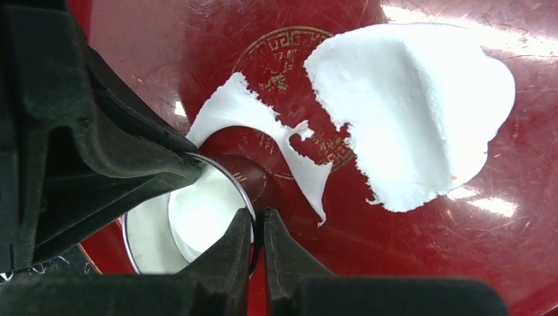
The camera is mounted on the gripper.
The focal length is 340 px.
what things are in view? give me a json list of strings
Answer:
["black gripper", "metal ring", "white dough-like pieces", "shiny red surface with gold markings"]
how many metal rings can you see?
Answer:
just one
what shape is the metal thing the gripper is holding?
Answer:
it's round, like a ring.
Distance of pixel <298, 29> from the lens in mm?
Answer:
149 millimeters.
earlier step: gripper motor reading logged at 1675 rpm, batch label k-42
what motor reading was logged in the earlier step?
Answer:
the motor reading logged was 1675 rpm.
What's the camera depth reading for the dough at <407, 107> in mm?
Answer:
140 millimeters.
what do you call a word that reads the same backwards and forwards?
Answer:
it's called a palindrome.
